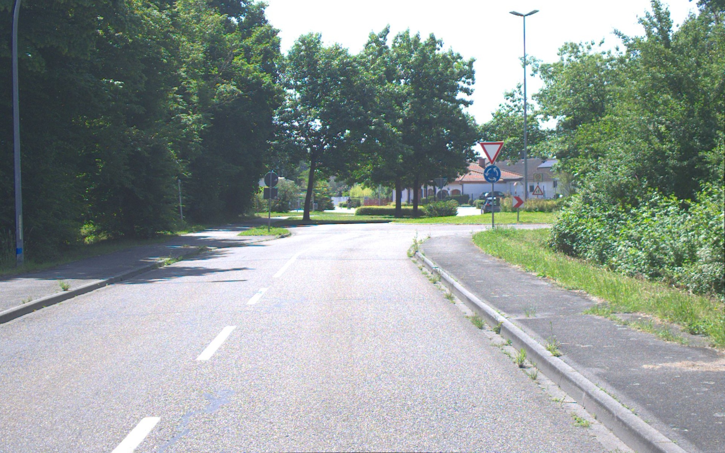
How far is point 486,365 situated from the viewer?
11574 millimetres

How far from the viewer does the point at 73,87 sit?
31.6 m

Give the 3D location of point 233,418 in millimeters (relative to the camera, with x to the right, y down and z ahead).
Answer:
(-858, 1318, 8746)

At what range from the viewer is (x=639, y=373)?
1021 centimetres

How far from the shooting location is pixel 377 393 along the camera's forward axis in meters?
9.96

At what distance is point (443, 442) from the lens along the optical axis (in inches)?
315

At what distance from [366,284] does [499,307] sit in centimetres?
581

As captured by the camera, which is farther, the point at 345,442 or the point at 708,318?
the point at 708,318

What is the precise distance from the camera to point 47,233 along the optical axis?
32395mm

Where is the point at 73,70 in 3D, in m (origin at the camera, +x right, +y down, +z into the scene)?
(-7.08, -3.73, 31.97)

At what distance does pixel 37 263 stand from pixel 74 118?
12.0 m

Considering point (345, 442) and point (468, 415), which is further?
point (468, 415)

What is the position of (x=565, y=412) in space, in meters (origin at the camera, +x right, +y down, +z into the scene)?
(1.45, 1.34, 9.14)

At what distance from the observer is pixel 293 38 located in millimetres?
74845

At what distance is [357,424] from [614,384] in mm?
2210

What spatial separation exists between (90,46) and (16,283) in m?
9.12

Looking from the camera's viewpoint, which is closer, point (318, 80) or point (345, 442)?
point (345, 442)

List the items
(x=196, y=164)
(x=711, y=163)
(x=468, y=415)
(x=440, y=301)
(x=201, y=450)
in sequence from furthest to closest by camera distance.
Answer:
(x=196, y=164) → (x=711, y=163) → (x=440, y=301) → (x=468, y=415) → (x=201, y=450)

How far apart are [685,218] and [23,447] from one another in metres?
20.8

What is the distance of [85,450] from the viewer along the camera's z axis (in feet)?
25.4

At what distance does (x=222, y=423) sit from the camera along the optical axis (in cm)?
859

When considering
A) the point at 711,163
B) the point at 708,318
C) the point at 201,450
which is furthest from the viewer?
the point at 711,163

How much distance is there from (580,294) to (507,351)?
5370 mm
